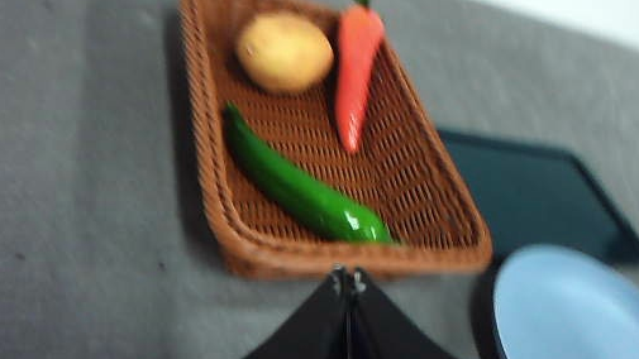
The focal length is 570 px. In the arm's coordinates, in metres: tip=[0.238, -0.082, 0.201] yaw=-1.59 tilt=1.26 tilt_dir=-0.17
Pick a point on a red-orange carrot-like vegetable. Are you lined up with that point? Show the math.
Red-orange carrot-like vegetable: pixel (354, 71)
Going straight down, the gripper lands: below the picture
Offset right in the picture: about 0.065 m
Offset up in the picture: about 0.345 m
Picture right, in the arm's axes = (cos(yaw), sin(yaw)) = (cos(-1.59), sin(-1.59)) = (-0.019, -1.000)
Picture up, in the arm's axes = (-sin(yaw), cos(yaw)) = (1.000, -0.019)
Move = offset right * picture right + offset up * picture up = 0.065 * (-0.019, -1.000) + 0.345 * (1.000, -0.019) = (0.344, -0.072) m
Target = tip + move = (0.238, -0.082) + (0.344, -0.072) = (0.582, -0.154) m
Distance to move = sqrt(0.344^2 + (-0.072)^2) = 0.351 m
Lined up (within 0.02 m)? 0.351 >= 0.02, so no
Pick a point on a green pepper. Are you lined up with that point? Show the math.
Green pepper: pixel (303, 191)
Going straight down, the gripper lands: below the picture
Offset right in the picture: about 0.032 m
Offset up in the picture: about 0.195 m
Picture right, in the arm's axes = (cos(yaw), sin(yaw)) = (cos(-1.59), sin(-1.59)) = (-0.019, -1.000)
Picture up, in the arm's axes = (-sin(yaw), cos(yaw)) = (1.000, -0.019)
Move = offset right * picture right + offset up * picture up = 0.032 * (-0.019, -1.000) + 0.195 * (1.000, -0.019) = (0.194, -0.036) m
Target = tip + move = (0.238, -0.082) + (0.194, -0.036) = (0.432, -0.118) m
Distance to move = sqrt(0.194^2 + (-0.036)^2) = 0.197 m
Lined up (within 0.02 m)? 0.197 >= 0.02, so no
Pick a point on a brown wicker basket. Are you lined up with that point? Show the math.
Brown wicker basket: pixel (206, 185)
Going straight down, the gripper lands: below the picture
Offset right in the picture: about -0.029 m
Offset up in the picture: about 0.151 m
Picture right, in the arm's axes = (cos(yaw), sin(yaw)) = (cos(-1.59), sin(-1.59)) = (-0.019, -1.000)
Picture up, in the arm's axes = (-sin(yaw), cos(yaw)) = (1.000, -0.019)
Move = offset right * picture right + offset up * picture up = -0.029 * (-0.019, -1.000) + 0.151 * (1.000, -0.019) = (0.152, 0.026) m
Target = tip + move = (0.238, -0.082) + (0.152, 0.026) = (0.390, -0.056) m
Distance to move = sqrt(0.152^2 + 0.026^2) = 0.154 m
Lined up (within 0.02 m)? 0.154 >= 0.02, so no
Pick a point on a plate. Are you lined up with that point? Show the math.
Plate: pixel (592, 336)
Going straight down, the gripper lands: below the picture
Offset right in the picture: about 0.299 m
Offset up in the picture: about 0.182 m
Picture right, in the arm's axes = (cos(yaw), sin(yaw)) = (cos(-1.59), sin(-1.59)) = (-0.019, -1.000)
Picture up, in the arm's axes = (-sin(yaw), cos(yaw)) = (1.000, -0.019)
Move = offset right * picture right + offset up * picture up = 0.299 * (-0.019, -1.000) + 0.182 * (1.000, -0.019) = (0.176, -0.302) m
Target = tip + move = (0.238, -0.082) + (0.176, -0.302) = (0.414, -0.384) m
Distance to move = sqrt(0.176^2 + (-0.302)^2) = 0.350 m
Lined up (within 0.02 m)? 0.350 >= 0.02, so no
